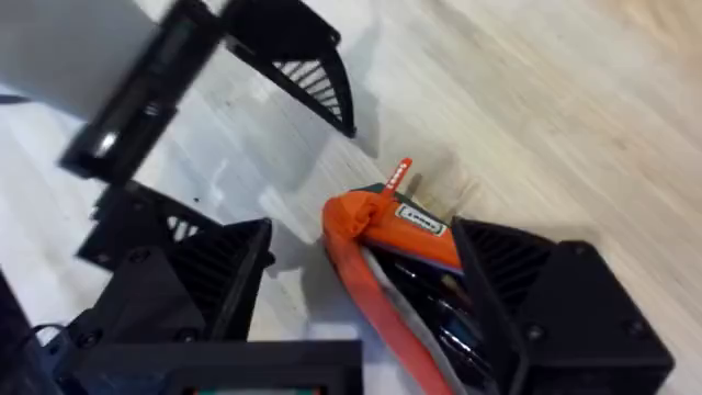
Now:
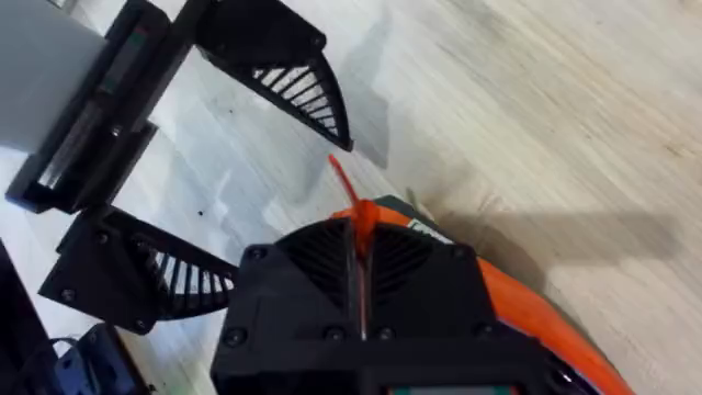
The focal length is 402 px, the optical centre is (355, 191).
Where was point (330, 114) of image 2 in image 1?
[337, 104]
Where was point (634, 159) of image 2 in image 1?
[590, 152]
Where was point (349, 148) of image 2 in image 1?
[352, 135]
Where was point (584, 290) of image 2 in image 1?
hidden
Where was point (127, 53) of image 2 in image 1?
[175, 34]
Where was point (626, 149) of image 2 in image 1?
[583, 143]
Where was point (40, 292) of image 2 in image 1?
[78, 253]
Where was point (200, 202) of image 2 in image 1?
[196, 189]
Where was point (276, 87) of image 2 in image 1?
[294, 77]
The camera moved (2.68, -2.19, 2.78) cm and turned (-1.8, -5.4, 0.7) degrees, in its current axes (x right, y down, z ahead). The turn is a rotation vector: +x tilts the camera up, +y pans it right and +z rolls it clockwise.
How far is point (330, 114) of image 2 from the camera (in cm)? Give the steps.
In image 1: (337, 104)
Lens distortion: small
Without the rotation = (337, 104) rotated by (1.8, 5.4, -0.7) degrees = (374, 91)
Parallax in x = 374 - 330 = 44 px
Pixels from centre = 374 - 355 = 19 px
Depth = (focal length * move right - pixels from centre * move ahead) / parallax = (402 * 2.68 - 19 * 2.78) / 44 = (1077.36 - 52.82) / 44 = 1024.54 / 44 = 23.3 cm
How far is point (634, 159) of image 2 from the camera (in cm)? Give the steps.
In image 1: (590, 152)
Lens distortion: small
Without the rotation = (590, 152) rotated by (1.8, 5.4, -0.7) degrees = (644, 133)
Parallax in y = 133 - 159 = -26 px
Pixels from centre = 133 - 191 = -58 px
Depth = (focal length * move down - pixels from centre * move ahead) / parallax = (402 * (-2.19) - (-58) * 2.78) / (-26) = (-880.38 - (-161.24)) / (-26) = -719.14 / (-26) = 27.7 cm
